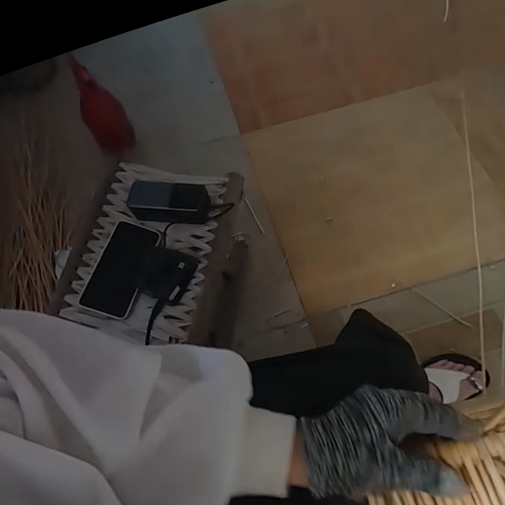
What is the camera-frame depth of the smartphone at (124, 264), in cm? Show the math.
Edges: (137, 225), (100, 314)
Actual span across the line of sight ≈ 16.0 cm
Span in pixels = √((137 − 100)² + (314 − 225)²) = 96 px
Focal length ≈ 360 px
Distance = focal length × actual span / span in pixels = 360 × 16.0 / 96 = 60.0 cm
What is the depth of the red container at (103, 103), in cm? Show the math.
Edges: (70, 58), (130, 150)
Actual span across the line of sight ≈ 30.1 cm
Span in pixels = √((130 − 70)² + (150 − 58)²) = 110 px
Distance = focal length × actual span / span in pixels = 360 × 30.1 / 110 = 98.5 cm
